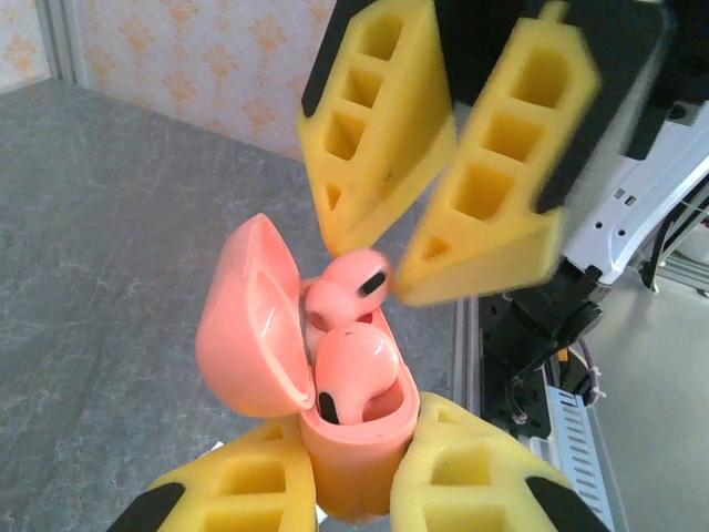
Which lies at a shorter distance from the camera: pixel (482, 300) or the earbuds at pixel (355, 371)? earbuds at pixel (355, 371)
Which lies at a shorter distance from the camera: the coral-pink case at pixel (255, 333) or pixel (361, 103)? coral-pink case at pixel (255, 333)
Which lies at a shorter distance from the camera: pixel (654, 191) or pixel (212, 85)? pixel (654, 191)
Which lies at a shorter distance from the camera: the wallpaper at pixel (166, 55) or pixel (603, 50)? pixel (603, 50)
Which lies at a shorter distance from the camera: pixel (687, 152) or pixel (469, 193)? pixel (469, 193)
